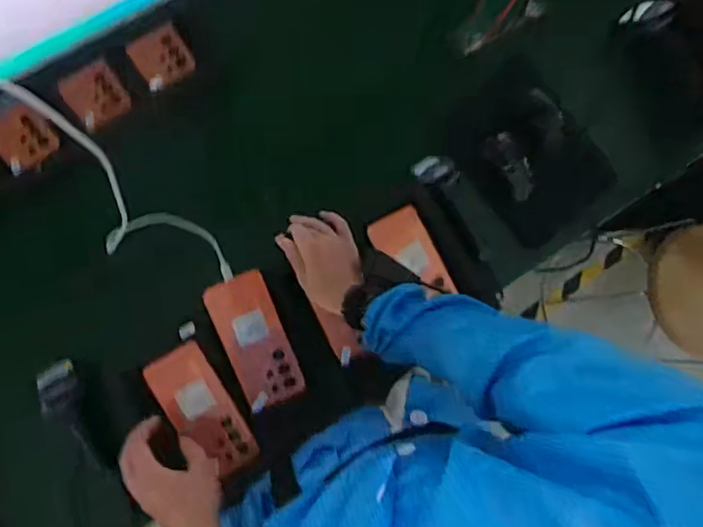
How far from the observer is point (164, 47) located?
84.6 centimetres

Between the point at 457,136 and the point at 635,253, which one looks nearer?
the point at 457,136

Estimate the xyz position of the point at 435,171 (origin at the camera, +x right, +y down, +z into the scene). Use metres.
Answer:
(0.122, -0.134, 0.812)

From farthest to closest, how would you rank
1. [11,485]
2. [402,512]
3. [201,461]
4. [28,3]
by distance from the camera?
[11,485] > [201,461] > [402,512] > [28,3]

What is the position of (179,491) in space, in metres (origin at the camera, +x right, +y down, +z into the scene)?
(-0.182, 0.241, 0.591)

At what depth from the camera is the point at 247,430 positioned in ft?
2.358

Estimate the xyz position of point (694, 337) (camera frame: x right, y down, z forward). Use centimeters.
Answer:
(83.5, 17.9, 136.2)

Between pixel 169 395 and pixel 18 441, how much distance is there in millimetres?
304

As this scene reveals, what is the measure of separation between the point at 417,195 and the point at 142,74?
1.474 ft

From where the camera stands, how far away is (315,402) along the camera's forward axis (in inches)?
28.77

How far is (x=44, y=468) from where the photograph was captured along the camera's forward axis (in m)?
0.834

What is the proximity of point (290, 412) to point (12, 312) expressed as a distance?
449 mm

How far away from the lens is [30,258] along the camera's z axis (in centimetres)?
82.5

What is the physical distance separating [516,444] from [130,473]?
422 millimetres

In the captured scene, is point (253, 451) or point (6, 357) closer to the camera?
point (253, 451)

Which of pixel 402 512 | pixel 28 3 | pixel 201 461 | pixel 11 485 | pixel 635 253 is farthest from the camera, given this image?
pixel 635 253

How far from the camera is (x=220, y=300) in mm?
717

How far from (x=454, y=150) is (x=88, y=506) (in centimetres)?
78.1

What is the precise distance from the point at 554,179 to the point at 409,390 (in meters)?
0.424

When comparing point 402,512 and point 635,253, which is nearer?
point 402,512

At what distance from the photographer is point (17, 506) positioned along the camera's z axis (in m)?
0.816

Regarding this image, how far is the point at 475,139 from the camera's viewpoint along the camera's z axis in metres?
0.893

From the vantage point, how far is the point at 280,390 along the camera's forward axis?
729mm
